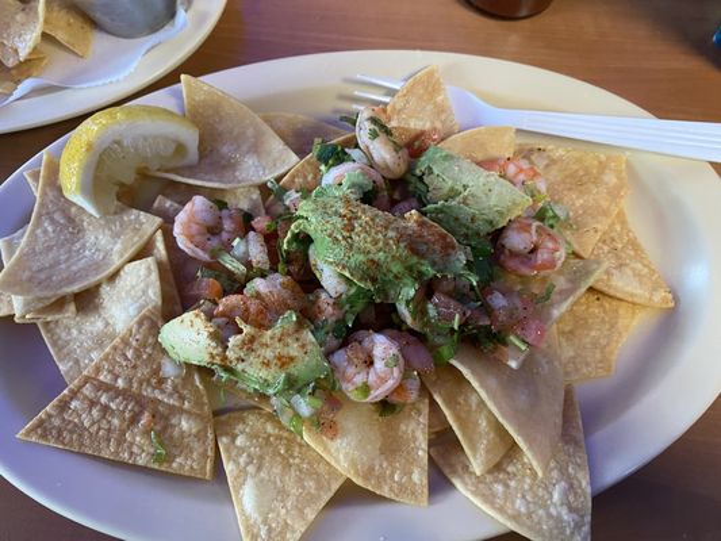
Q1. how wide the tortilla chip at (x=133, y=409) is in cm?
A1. The tortilla chip at (x=133, y=409): about 6.4 centimetres.

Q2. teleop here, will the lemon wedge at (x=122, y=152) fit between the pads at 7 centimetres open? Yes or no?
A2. yes

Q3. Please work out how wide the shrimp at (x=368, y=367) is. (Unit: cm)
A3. Somewhere near 2.8 centimetres.

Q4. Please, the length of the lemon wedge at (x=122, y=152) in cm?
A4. 6.2 centimetres or so.

